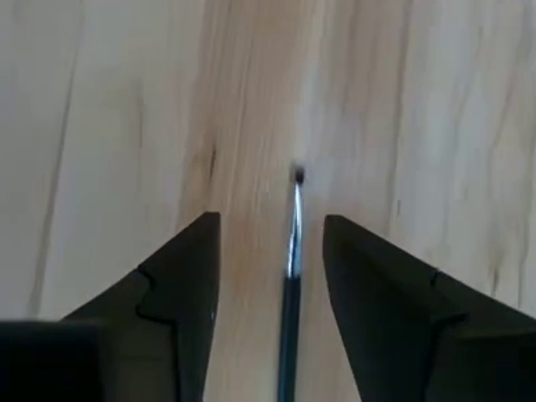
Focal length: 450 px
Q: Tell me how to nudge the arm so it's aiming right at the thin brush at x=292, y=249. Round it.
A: Right by 1cm / down by 3cm
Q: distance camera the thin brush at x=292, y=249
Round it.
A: About 16cm
